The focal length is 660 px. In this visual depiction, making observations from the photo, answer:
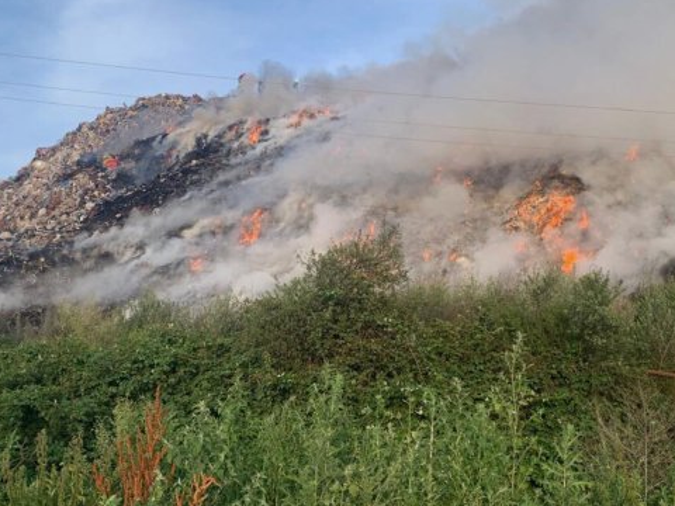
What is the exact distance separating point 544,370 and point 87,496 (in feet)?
17.9

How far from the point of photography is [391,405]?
7.74 meters

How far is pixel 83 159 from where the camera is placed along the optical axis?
29595 mm

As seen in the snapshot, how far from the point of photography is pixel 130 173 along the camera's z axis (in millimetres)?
27930

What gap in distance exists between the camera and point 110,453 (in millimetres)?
4099

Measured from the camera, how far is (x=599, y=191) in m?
18.7

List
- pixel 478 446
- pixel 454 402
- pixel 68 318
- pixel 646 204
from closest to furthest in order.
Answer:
1. pixel 478 446
2. pixel 454 402
3. pixel 68 318
4. pixel 646 204

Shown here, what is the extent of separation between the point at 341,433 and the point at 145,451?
213 centimetres

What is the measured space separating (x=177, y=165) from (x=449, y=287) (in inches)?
699

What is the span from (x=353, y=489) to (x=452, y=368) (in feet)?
14.0

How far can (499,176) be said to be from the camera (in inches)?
837

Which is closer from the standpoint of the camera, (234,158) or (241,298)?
(241,298)

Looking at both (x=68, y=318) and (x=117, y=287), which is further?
(x=117, y=287)

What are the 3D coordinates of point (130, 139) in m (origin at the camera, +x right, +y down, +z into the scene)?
(-9.85, -5.36, 31.35)

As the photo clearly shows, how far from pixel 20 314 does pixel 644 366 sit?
13.5 m

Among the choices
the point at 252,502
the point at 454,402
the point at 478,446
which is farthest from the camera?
the point at 454,402

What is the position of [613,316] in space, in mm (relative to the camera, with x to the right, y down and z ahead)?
(3442, 800, 8166)

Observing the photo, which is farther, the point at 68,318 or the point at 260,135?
the point at 260,135

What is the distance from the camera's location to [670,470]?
17.1ft

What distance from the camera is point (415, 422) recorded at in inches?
278

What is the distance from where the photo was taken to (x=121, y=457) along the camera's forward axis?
3612mm

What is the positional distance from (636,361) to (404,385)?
2.82 metres

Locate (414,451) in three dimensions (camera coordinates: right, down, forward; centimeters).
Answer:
(55, 142, 463)
